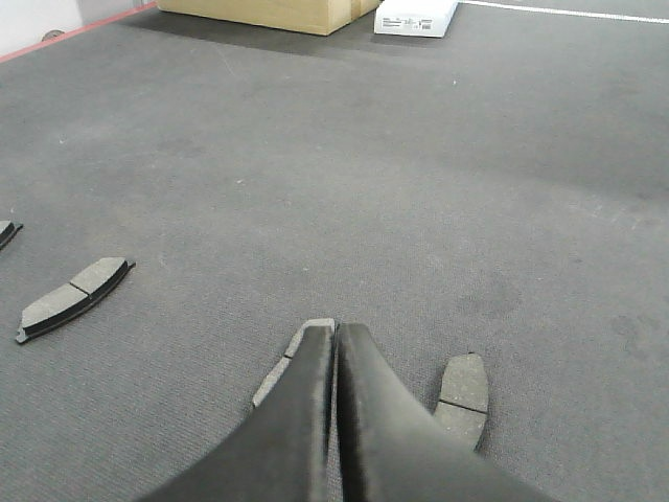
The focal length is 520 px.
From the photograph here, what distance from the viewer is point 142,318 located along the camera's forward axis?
44.4 cm

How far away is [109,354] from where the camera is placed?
16.33 inches

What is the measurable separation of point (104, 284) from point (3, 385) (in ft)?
0.351

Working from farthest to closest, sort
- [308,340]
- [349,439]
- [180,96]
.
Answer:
[180,96] > [308,340] > [349,439]

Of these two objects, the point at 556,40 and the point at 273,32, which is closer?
the point at 556,40

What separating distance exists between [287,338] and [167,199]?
258 millimetres

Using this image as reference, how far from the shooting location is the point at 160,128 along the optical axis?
0.733m

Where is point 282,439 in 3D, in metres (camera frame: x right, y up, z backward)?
(-0.008, -0.030, -0.076)

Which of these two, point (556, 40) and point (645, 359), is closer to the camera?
point (645, 359)

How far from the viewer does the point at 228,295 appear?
0.462m

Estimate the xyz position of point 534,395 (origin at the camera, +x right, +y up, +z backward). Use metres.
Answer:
(0.142, -0.115, -0.370)

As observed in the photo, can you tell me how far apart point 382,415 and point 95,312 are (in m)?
0.429

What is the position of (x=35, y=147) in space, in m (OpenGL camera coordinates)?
(-0.402, 0.116, -0.696)

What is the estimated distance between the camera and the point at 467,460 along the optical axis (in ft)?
0.231

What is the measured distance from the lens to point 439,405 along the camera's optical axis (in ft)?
1.151

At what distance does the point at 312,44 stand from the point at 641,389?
0.841 metres

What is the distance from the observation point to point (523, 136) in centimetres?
68.7

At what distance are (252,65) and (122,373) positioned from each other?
66.7 cm

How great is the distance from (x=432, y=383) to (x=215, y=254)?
24.4 cm

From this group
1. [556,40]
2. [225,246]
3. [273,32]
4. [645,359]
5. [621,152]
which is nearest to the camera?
[645,359]

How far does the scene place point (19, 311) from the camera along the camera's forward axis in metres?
0.457

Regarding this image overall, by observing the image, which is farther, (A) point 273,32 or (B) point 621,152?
(A) point 273,32

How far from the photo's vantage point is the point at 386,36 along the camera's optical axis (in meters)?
1.038
